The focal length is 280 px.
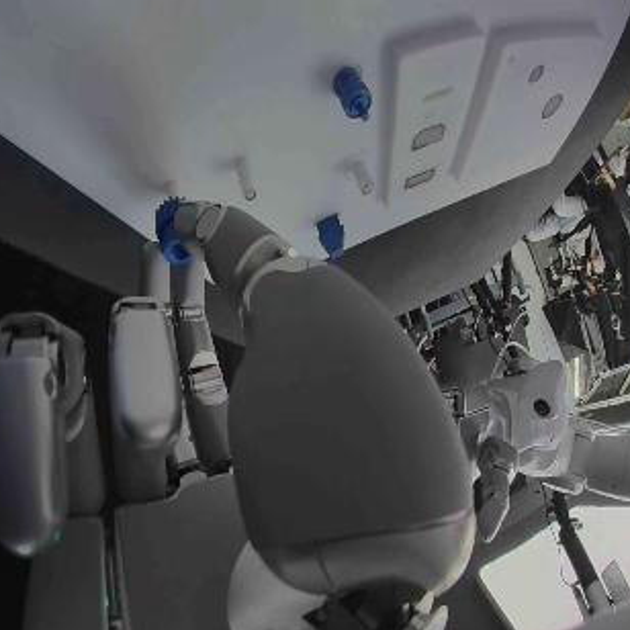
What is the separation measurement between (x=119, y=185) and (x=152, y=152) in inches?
0.96

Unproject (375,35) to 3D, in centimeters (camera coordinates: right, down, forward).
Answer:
(3.1, -9.4, 9.5)

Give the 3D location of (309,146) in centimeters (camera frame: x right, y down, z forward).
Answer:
(0.0, -7.3, 13.9)

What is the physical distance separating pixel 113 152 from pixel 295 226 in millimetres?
133

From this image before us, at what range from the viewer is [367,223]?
0.24 m

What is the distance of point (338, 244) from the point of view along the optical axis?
0.20 metres

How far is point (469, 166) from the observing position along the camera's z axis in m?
0.20

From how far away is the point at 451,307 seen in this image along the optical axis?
4.728ft

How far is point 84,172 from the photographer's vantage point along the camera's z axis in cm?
9.0

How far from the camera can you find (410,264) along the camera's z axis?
0.39 meters

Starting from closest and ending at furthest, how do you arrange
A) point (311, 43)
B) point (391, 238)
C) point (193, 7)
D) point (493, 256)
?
point (193, 7)
point (311, 43)
point (391, 238)
point (493, 256)

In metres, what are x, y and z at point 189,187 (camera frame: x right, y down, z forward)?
(-0.065, -0.056, 0.130)

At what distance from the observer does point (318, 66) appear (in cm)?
10.1

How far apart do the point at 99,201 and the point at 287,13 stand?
0.12 meters

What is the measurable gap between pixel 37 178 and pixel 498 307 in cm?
100.8

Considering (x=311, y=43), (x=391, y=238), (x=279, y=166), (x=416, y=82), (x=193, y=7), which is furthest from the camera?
(x=391, y=238)

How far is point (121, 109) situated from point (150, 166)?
0.03 m

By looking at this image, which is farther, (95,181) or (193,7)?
(95,181)

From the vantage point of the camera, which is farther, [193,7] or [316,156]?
[316,156]

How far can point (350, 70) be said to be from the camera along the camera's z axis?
106 mm

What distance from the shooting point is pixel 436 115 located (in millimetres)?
139

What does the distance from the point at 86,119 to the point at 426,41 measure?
0.491 feet

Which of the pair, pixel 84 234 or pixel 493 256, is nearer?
pixel 84 234
